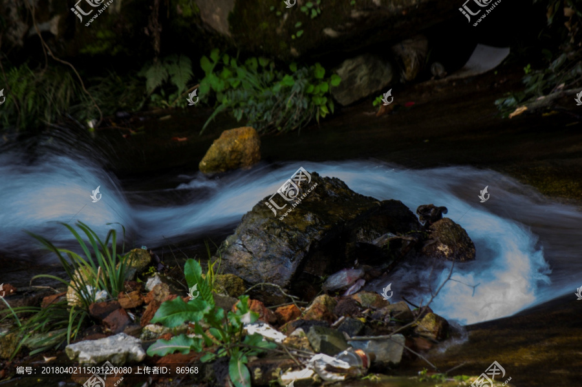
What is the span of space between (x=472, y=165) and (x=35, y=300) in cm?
353

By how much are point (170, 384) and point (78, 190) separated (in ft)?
10.2

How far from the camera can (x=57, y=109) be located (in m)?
6.59

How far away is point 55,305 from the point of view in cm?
241

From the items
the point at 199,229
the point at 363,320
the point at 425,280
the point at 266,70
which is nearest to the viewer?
the point at 363,320

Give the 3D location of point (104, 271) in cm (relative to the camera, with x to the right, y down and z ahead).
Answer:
(-104, 43, 254)

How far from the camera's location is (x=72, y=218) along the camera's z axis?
152 inches

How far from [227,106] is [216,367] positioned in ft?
17.1

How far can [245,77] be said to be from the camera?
6.54 m

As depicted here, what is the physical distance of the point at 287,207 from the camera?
2.86 metres

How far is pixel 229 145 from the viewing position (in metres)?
4.73

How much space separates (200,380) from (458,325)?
1.25m

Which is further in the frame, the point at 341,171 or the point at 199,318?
the point at 341,171

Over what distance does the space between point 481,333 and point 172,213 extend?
9.84 feet

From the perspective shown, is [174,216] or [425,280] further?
[174,216]

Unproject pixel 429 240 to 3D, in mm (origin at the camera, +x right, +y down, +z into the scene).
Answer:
(918, 310, 3020)

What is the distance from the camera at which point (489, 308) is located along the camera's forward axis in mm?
2512

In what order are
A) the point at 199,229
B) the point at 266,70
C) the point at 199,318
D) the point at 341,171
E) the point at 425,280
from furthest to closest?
the point at 266,70
the point at 341,171
the point at 199,229
the point at 425,280
the point at 199,318

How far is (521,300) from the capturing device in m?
2.51

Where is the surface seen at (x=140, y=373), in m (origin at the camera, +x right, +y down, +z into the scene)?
(-0.62, 0.74, 1.88)

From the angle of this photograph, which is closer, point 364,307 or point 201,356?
point 201,356

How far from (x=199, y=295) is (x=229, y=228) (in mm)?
1640

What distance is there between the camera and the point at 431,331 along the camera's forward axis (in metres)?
2.07
